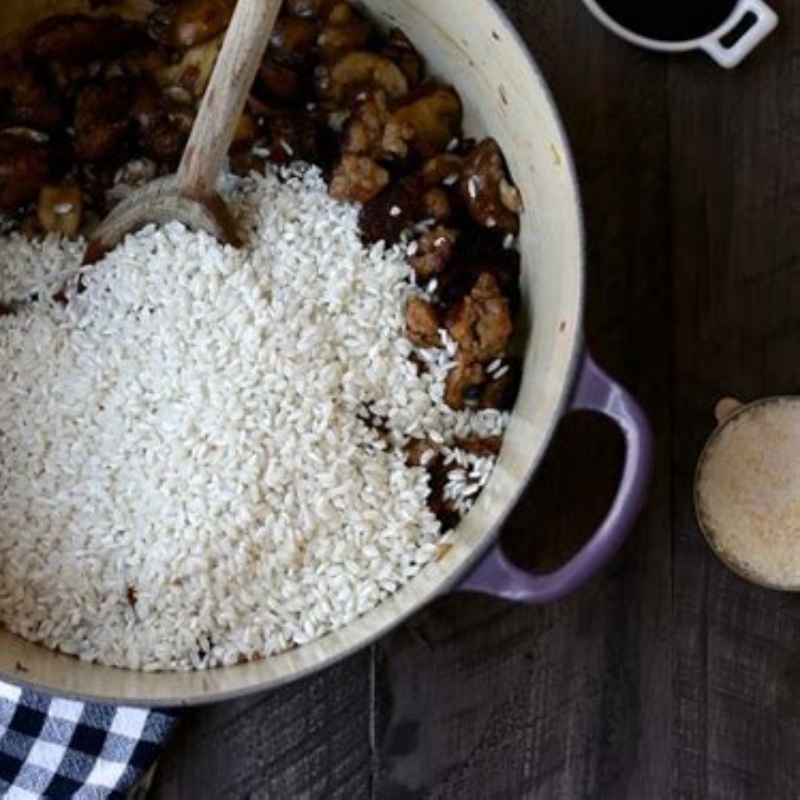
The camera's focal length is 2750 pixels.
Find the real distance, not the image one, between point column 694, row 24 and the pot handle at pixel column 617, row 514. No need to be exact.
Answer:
20 cm.
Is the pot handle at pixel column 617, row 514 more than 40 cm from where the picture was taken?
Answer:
Yep.
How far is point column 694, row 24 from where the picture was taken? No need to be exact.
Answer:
101 cm.
